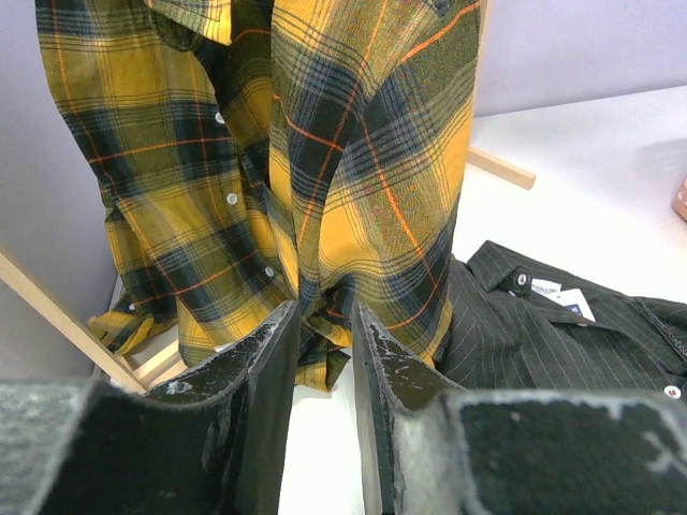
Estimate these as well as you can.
<question>the pale table @ (601, 182) further than 40 centimeters from cam
(yes/no)</question>
<answer>Yes.</answer>
<question>Which one is farther, camera-wise: the spot at (376, 126) or the slanted wooden rack pole @ (53, 311)?</question>
<answer>The slanted wooden rack pole @ (53, 311).</answer>
<question>how far away is the spot at (355, 265) from the camera in this shot
(Unit: centimetres)</question>
<answer>25.5 centimeters.</answer>
<question>How far does the camera sit from the spot at (590, 373) in centimetres?</question>
<answer>33.9 centimeters.</answer>
<question>camera to the yellow-and-black plaid button-up shirt @ (355, 160) distance pls
(Unit: centimetres)</question>
<answer>20.6 centimeters.</answer>
<question>If you measured from the camera, would the spot at (265, 41) or the spot at (449, 333) be closer?</question>
<answer>The spot at (265, 41).</answer>
